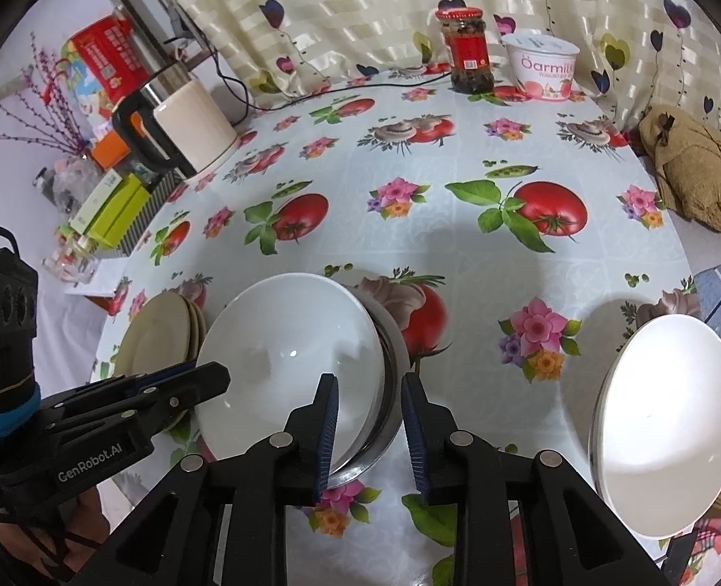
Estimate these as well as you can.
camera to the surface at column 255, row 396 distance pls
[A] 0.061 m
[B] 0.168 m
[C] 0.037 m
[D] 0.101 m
B
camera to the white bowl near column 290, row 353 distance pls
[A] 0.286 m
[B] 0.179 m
B
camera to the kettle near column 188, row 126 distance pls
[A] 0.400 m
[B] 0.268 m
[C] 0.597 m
A
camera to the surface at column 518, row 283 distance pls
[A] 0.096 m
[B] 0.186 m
B
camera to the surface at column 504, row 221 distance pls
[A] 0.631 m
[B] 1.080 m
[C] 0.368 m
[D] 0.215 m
D
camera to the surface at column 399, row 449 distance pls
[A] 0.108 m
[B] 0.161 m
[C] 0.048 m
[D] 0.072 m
B
